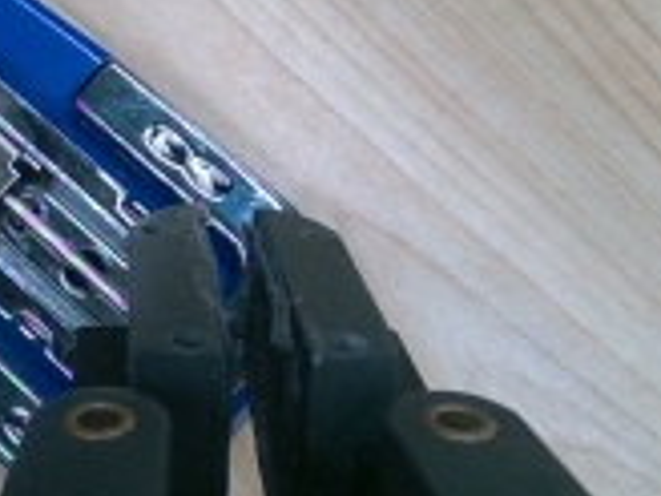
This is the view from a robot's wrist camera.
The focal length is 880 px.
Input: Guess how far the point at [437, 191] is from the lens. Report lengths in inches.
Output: I'd estimate 5.8in.
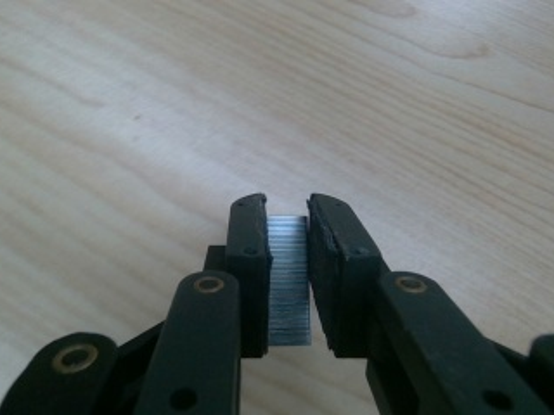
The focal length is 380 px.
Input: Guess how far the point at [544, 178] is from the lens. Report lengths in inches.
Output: I'd estimate 5.8in.
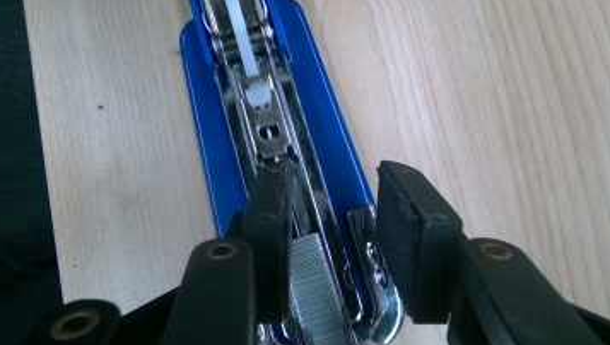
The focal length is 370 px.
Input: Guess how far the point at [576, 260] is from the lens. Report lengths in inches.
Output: I'd estimate 5.4in.
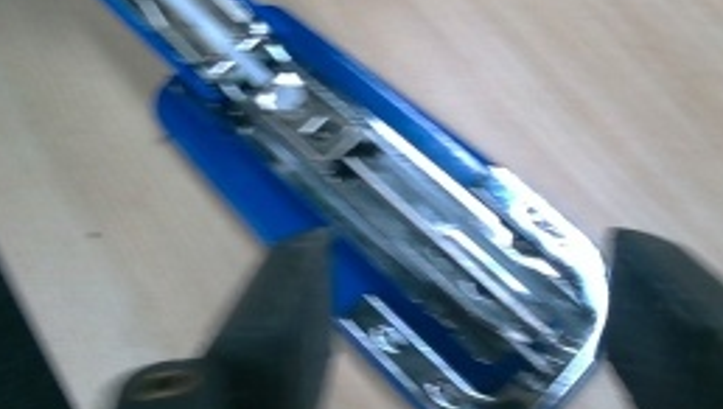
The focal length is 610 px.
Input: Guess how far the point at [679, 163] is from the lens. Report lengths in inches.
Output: I'd estimate 6.1in.
